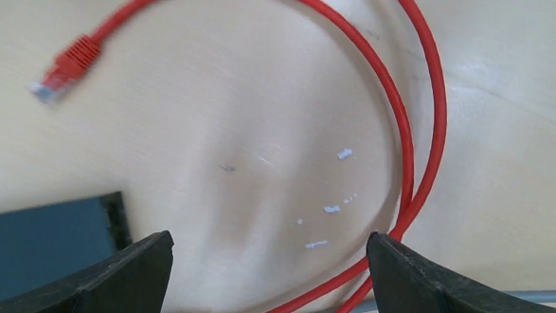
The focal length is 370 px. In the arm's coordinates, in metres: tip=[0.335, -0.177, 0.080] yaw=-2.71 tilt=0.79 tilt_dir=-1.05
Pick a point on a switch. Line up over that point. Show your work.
Switch: at (35, 241)
Spot straight below the gripper: (283, 215)
Offset right in the picture: about -0.133 m
Offset up in the picture: about -0.011 m
Picture right, in the arm's axes = (cos(yaw), sin(yaw)) = (cos(-2.71), sin(-2.71)) = (-0.908, -0.418)
Picture up, in the arm's axes = (-sin(yaw), cos(yaw)) = (0.418, -0.908)
Move = offset right * picture right + offset up * picture up = -0.133 * (-0.908, -0.418) + (-0.011) * (0.418, -0.908) = (0.116, 0.066) m
New position = tip + move = (0.335, -0.177) + (0.116, 0.066) = (0.451, -0.111) m
Length of the move = sqrt(0.116^2 + 0.066^2) = 0.133 m
Lined up to begin with (within 0.02 m)? 0.133 >= 0.02, so no
